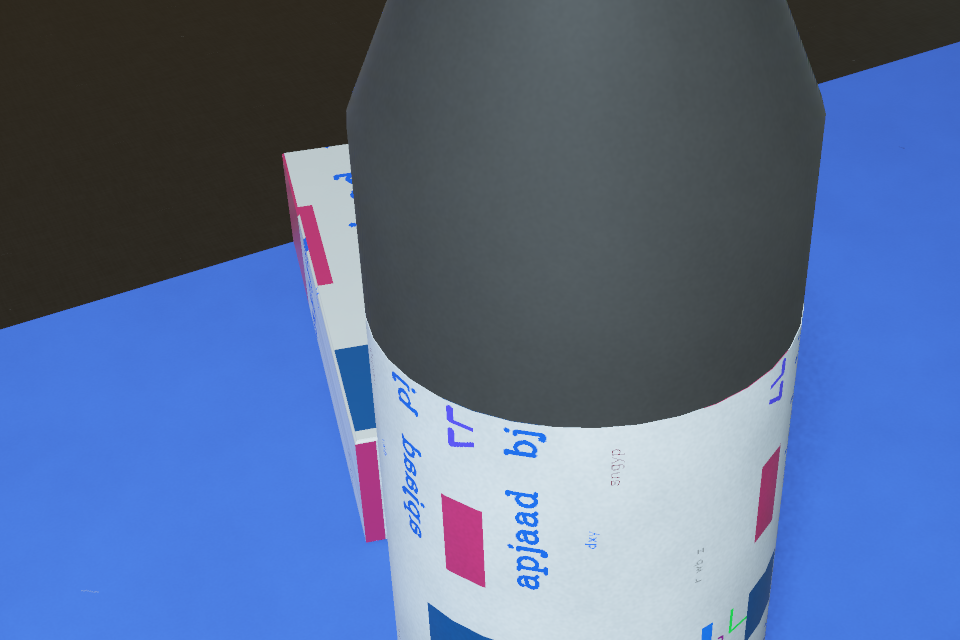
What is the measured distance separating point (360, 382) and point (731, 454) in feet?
0.637

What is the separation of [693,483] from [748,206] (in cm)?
5.0

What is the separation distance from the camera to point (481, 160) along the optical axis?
20.1 cm

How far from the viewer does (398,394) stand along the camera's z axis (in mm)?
238

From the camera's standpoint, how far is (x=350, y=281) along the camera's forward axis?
454 mm

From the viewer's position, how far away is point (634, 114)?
0.196m

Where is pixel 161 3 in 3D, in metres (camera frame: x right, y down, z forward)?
(-0.542, -0.539, 2.445)

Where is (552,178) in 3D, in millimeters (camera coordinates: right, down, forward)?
(10, -20, 198)

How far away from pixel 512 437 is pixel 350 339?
0.690 ft

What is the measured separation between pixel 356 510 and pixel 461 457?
7.83 inches

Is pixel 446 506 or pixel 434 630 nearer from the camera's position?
pixel 446 506

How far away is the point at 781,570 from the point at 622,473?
0.622 feet

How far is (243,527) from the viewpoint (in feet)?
1.381

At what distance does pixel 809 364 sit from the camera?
0.474 metres

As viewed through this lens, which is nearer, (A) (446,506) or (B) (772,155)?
(B) (772,155)

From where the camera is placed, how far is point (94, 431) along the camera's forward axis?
0.459 m

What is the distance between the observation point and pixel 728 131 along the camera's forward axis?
0.660 ft

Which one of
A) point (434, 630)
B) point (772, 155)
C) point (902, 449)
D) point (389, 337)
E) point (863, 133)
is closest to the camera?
point (772, 155)

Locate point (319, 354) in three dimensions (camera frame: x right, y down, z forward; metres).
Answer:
(-0.055, 0.012, 0.488)

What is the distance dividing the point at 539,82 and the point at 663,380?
50 mm

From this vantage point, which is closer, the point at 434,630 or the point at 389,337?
the point at 389,337

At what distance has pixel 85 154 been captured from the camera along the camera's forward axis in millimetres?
2021

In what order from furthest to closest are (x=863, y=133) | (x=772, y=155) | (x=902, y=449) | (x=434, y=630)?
(x=863, y=133) > (x=902, y=449) > (x=434, y=630) > (x=772, y=155)
